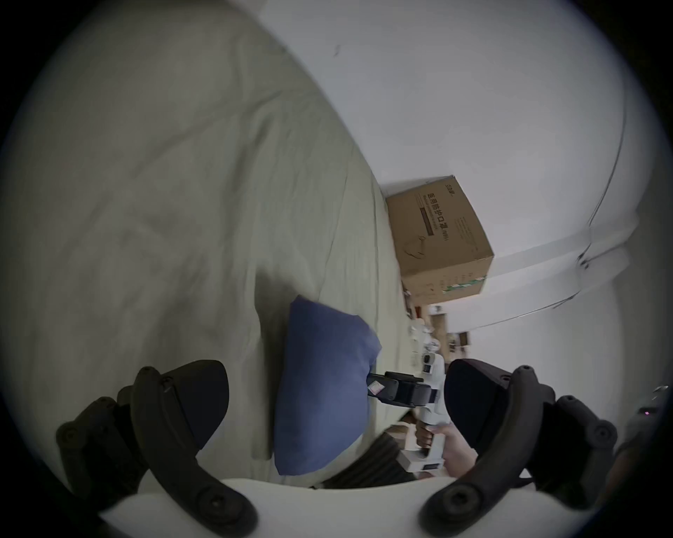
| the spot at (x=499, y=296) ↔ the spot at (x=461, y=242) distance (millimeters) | 2533 |
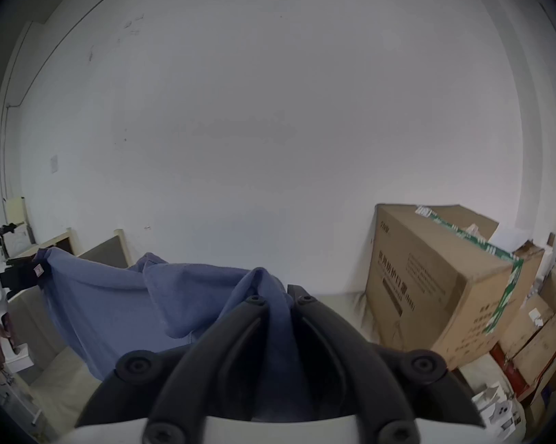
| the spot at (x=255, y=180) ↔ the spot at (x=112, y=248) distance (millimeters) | 1011 |
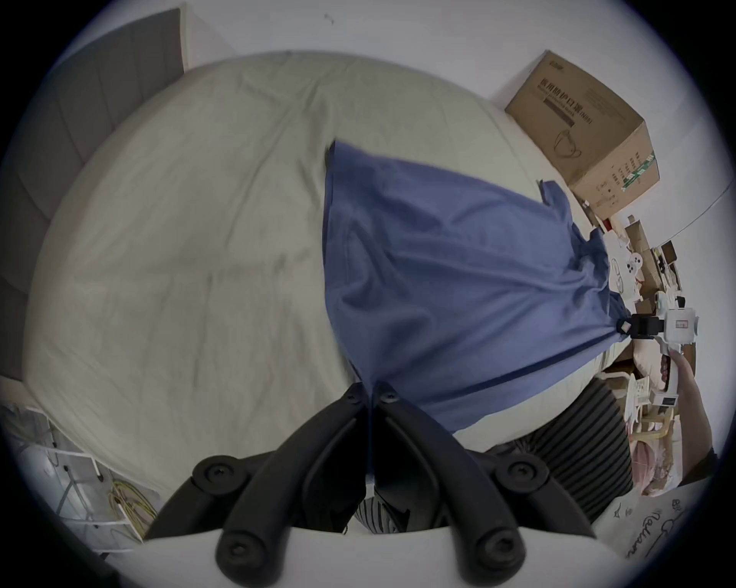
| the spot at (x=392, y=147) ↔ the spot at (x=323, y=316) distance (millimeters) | 247 |
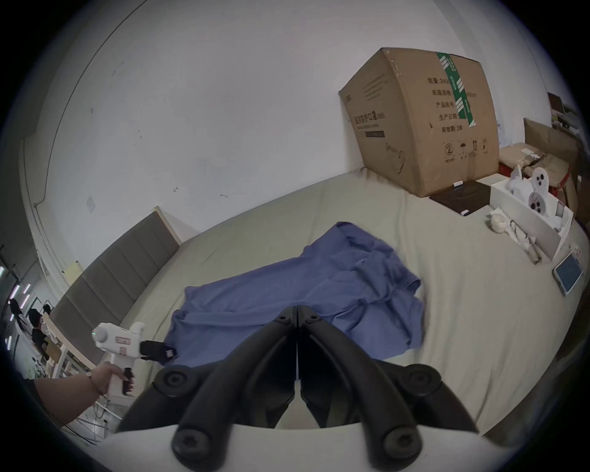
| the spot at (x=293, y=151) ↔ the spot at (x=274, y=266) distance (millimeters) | 780 |
